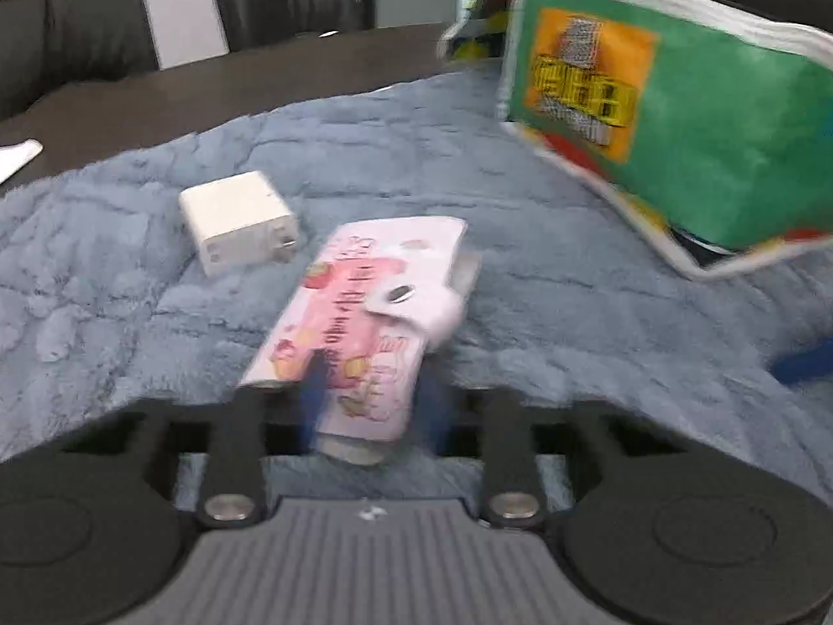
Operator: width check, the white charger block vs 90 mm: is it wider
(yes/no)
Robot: no
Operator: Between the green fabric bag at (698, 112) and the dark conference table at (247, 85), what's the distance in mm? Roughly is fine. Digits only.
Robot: 481
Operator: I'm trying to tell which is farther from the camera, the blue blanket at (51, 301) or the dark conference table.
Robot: dark conference table
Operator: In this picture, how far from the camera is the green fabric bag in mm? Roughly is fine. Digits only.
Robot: 204
